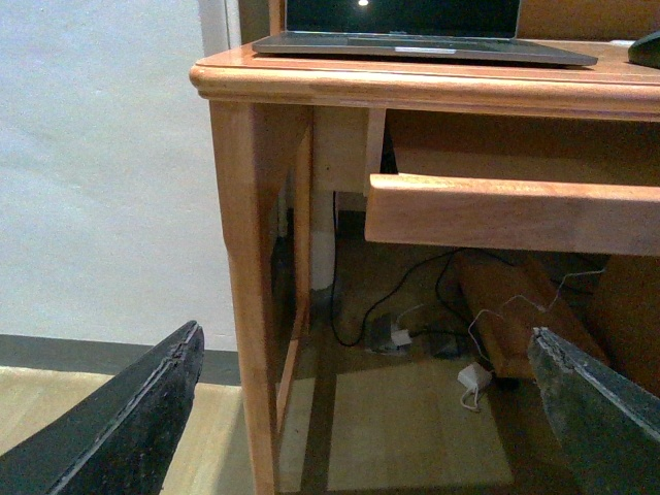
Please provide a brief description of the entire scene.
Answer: A wooden desk stands beside a white wall with a grey baseboard, and an open laptop rests on its top. Beneath the desk, black and white cables lie across the floor together with small white plugs or adapters. Two dark, ridged gripper fingers extend into view from the lower corners.
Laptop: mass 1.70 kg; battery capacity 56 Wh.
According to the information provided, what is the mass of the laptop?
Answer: 1.70 kg
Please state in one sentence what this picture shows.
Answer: The picture shows a wooden desk with a laptop on top and cables on the floor beneath it, viewed between two dark gripper fingers.
Please determine whether the point at (320, 216) is closer to the camera than the point at (251, 31). Reply YES or NO.
Answer: NO
Tell me how far into the scene the white wall located at (98, 166) sits, measured from the camera. No need to be exact. Tell me briefly.
Answer: Looks like 0.67 m.
